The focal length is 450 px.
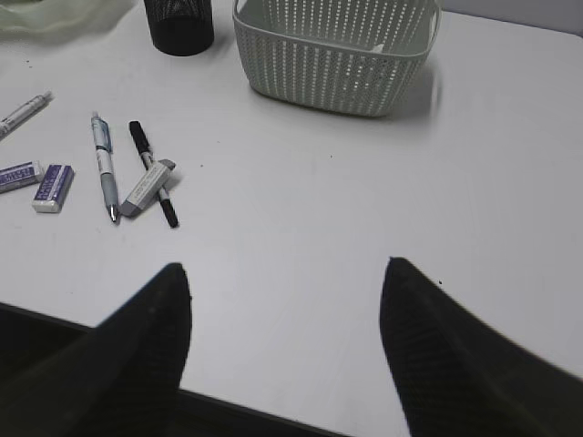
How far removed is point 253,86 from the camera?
1.623ft

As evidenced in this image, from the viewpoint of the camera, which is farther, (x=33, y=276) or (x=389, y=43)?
(x=389, y=43)

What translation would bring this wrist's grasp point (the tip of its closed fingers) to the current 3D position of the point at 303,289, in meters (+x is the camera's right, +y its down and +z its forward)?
(0.009, 0.045, 0.239)

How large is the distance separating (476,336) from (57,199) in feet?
1.280

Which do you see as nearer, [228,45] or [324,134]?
[324,134]

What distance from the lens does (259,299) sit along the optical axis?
1.157 ft

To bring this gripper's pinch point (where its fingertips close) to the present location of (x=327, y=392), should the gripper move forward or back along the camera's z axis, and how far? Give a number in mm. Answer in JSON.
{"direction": "forward", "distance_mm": 193}

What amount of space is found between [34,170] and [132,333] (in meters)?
0.387

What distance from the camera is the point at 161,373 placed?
95 mm

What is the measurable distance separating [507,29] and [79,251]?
59.0cm

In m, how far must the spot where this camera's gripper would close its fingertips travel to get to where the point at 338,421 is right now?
0.222

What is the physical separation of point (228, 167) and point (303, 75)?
0.121 m

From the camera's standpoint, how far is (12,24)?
1.730 feet

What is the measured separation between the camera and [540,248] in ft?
1.301

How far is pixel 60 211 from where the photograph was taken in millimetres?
394

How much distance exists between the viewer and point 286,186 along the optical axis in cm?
42.4

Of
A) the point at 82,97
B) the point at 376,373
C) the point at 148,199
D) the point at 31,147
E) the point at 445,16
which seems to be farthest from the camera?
the point at 445,16

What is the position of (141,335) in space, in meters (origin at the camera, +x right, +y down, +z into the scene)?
(-0.028, 0.025, 0.083)

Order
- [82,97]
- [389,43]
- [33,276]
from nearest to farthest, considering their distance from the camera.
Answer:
[33,276]
[82,97]
[389,43]

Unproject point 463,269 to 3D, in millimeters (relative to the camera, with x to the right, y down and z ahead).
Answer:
(143, 57, 379)

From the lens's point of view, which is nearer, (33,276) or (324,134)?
(33,276)

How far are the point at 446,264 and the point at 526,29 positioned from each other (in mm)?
412

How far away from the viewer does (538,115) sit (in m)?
0.505

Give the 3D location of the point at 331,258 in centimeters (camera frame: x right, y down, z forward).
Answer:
(3.2, 4.8, 37.9)

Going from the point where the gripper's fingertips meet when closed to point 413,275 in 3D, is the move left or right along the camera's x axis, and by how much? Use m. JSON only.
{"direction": "right", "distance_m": 0.030}

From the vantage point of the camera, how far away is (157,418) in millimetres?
93

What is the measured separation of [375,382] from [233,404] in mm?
101
